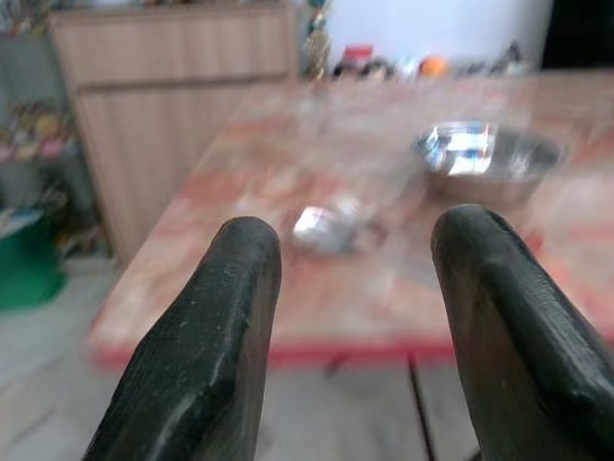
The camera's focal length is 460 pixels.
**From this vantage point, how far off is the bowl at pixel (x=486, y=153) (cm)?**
about 47.3 cm

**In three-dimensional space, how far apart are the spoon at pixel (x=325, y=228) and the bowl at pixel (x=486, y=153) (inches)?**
about 8.7 in

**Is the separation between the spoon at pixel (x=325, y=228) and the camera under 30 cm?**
no

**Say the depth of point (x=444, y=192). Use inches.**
about 17.3 in

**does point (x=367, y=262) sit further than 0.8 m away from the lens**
no

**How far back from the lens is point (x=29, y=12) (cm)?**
about 140.2 cm

